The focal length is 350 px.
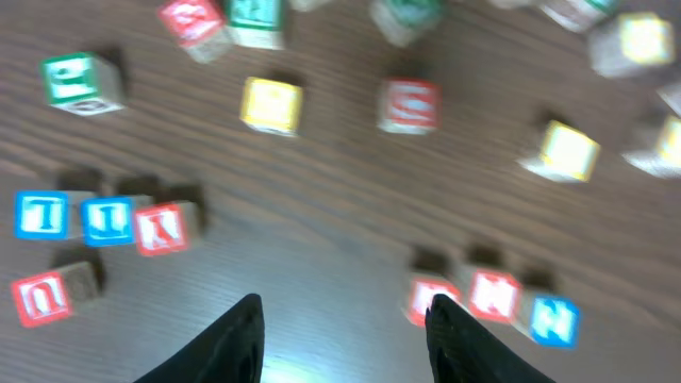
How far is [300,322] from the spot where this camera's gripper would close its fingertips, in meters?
0.181

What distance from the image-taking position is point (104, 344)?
0.251 meters

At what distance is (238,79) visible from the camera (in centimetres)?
25.7

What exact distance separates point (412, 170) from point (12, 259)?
0.299 metres

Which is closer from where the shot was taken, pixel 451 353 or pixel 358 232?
pixel 451 353

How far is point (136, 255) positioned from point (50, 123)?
114 millimetres

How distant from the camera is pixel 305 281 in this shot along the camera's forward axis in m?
0.261

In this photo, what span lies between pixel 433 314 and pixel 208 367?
0.051 metres

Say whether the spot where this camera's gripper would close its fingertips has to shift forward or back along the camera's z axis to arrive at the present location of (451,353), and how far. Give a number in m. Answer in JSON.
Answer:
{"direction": "back", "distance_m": 0.026}

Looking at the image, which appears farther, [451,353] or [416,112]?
[416,112]

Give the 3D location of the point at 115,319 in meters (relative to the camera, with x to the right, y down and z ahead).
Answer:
(-0.167, 0.094, 0.251)

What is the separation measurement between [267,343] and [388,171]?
0.520ft

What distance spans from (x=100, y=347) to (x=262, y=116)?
207 millimetres

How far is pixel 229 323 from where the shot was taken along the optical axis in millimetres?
76

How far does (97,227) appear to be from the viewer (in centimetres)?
22.1

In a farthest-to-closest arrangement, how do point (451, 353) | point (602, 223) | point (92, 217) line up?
1. point (602, 223)
2. point (92, 217)
3. point (451, 353)

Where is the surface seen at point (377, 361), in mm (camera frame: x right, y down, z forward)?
(26, 130, 265)

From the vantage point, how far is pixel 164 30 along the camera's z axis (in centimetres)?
25.3

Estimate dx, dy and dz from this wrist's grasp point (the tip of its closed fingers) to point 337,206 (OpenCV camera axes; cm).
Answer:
(-0.3, -2.2, 16.7)

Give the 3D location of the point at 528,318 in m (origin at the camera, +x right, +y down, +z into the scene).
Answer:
(0.132, 0.090, 0.244)

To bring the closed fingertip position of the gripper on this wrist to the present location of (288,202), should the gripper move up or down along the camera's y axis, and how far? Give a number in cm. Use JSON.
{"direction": "up", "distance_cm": 2.6}

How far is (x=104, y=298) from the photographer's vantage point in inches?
9.87

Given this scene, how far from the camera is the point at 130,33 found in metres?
0.252

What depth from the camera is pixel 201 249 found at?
0.255 meters

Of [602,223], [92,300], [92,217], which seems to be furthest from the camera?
[602,223]

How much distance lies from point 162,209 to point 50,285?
8.6 centimetres
